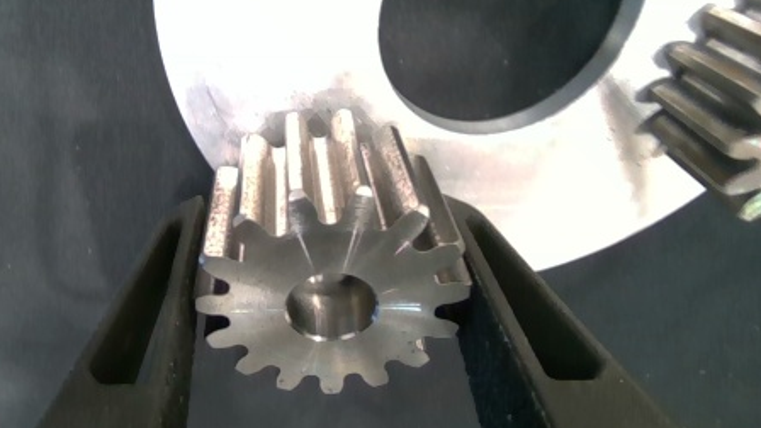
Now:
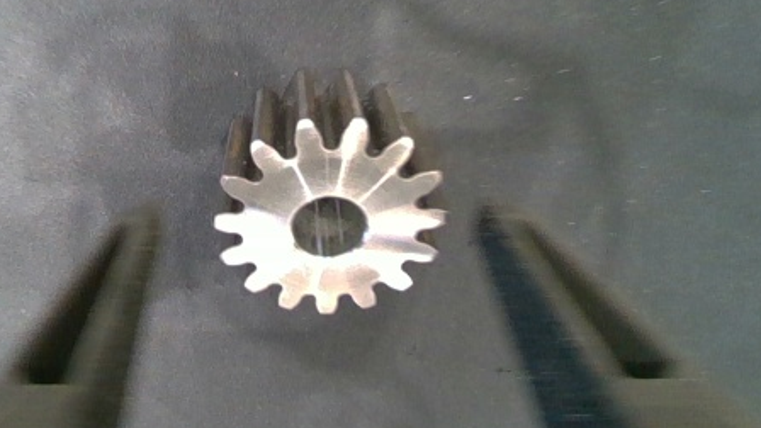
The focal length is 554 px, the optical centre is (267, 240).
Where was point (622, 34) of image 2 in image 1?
[759, 414]
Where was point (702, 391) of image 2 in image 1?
on the gripper
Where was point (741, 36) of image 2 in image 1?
out of view
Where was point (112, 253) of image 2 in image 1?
on the gripper
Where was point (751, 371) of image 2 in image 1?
out of view
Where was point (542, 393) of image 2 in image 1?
on the gripper
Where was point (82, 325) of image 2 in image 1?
on the gripper
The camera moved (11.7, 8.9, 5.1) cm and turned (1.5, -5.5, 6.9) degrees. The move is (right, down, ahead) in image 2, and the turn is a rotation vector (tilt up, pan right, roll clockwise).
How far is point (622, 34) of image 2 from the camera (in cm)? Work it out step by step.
In image 1: (759, 414)
Lens distortion: small
With the camera's turn undone = (759, 414) rotated by (-1.5, 5.5, -6.9) degrees = (889, 378)
Disparity in y = 378 − 34 = 344 px
Pixels from centre = 378 − 240 = 138 px
Depth = (focal length × move down − pixels from centre × move ahead) / disparity = (554 × 8.9 − 138 × 5.1) / 344 = (4930.6 − 703.8) / 344 = 4226.8 / 344 = 12.3 cm
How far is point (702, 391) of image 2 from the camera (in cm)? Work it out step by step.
In image 1: it moves with the camera, so can't triangulate
Estimated depth ≈ 7.4 cm
